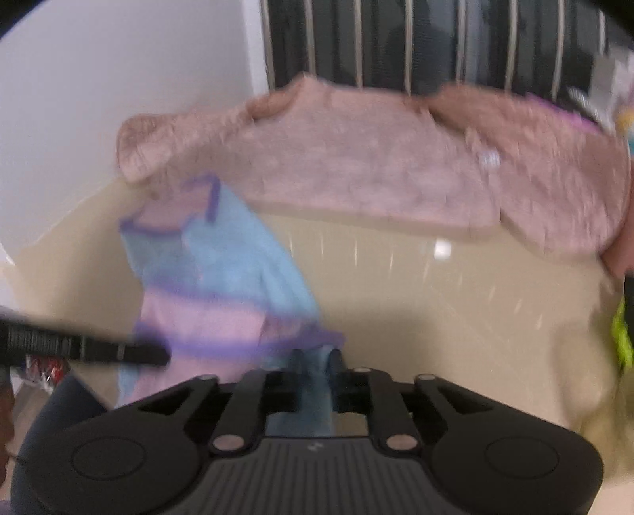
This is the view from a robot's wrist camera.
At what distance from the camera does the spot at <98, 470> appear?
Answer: I'd estimate 0.036 m.
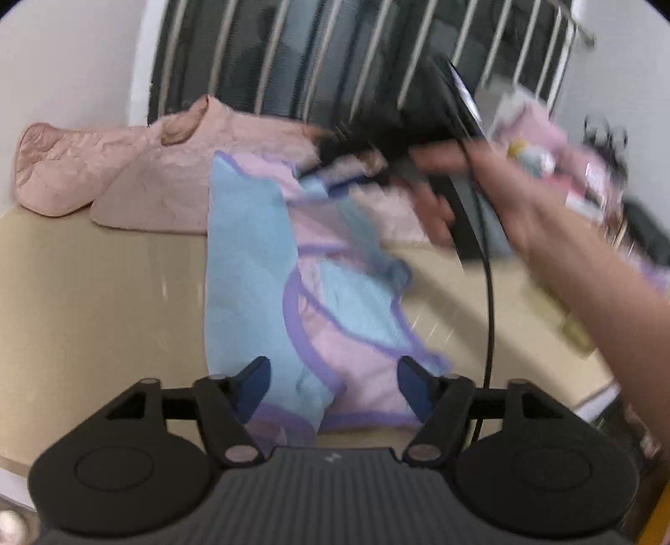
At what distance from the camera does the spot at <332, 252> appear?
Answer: I'd estimate 0.330 m.
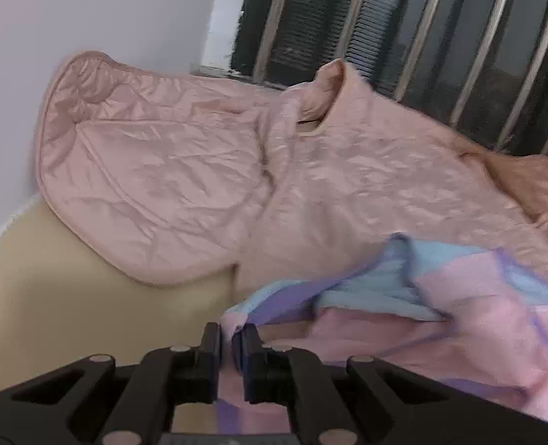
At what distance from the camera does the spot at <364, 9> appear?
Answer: I'd estimate 0.625 m.
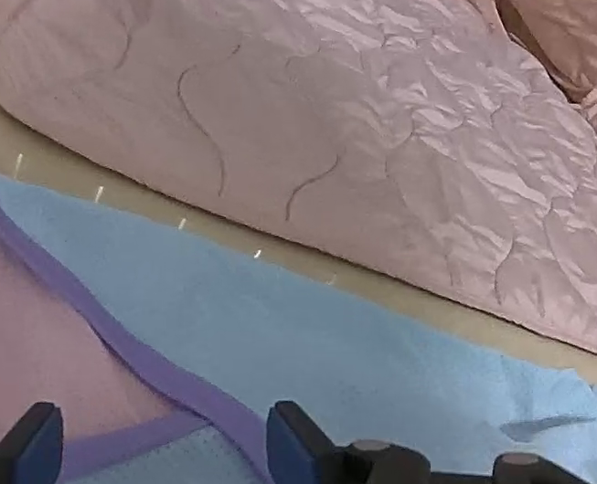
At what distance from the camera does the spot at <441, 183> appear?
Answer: I'd estimate 0.384 m.
